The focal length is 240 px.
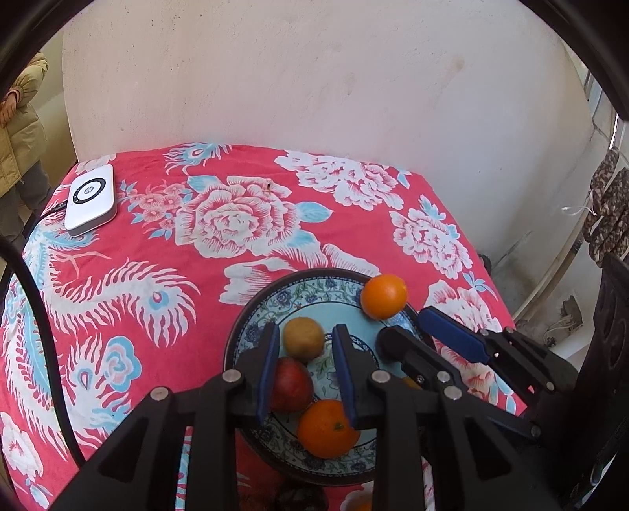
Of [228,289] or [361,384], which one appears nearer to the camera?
[361,384]

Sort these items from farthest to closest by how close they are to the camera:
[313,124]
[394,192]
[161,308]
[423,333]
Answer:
[394,192]
[313,124]
[423,333]
[161,308]

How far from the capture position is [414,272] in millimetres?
222

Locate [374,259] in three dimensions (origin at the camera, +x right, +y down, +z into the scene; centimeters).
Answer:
(6.6, -0.9, 21.8)

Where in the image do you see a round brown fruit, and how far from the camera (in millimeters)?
[304, 339], 130 millimeters

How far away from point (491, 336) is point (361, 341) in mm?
92

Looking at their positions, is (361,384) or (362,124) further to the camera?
(362,124)

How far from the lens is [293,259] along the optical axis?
0.194m

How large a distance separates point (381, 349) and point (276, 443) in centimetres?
9.3

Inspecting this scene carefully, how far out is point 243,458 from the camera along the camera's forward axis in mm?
102

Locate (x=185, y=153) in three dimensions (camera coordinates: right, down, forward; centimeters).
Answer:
(-14.3, -14.0, 24.3)

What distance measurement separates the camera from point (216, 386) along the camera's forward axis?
0.071 meters

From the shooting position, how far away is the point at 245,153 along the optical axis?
0.266m

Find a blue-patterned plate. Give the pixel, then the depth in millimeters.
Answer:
[240,334], 136 millimeters

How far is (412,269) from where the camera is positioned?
22.3 cm

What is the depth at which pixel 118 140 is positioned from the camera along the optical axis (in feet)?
0.678

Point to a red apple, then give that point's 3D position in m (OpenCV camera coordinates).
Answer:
[291,383], at (-0.006, 0.057, 0.110)

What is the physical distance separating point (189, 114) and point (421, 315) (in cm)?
31.4

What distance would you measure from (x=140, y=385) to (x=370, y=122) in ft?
1.232

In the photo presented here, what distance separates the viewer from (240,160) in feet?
0.844
